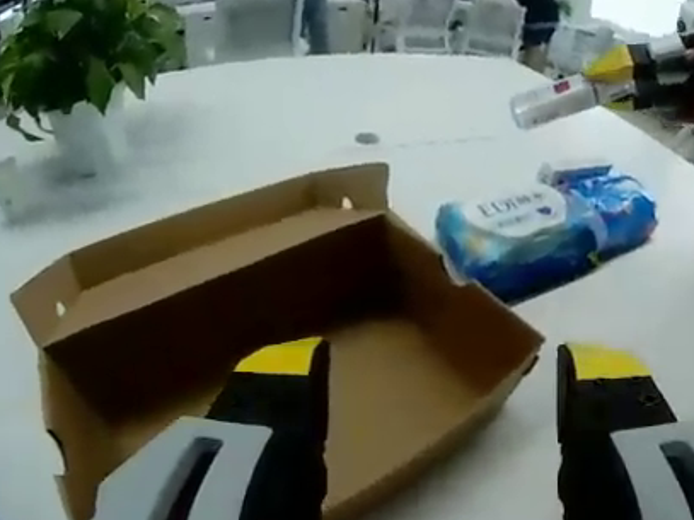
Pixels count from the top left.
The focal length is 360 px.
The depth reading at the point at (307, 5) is 229 cm.
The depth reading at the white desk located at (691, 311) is 26 cm.
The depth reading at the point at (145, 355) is 24 cm.
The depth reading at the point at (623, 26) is 320 cm.
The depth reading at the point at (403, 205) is 42 cm.
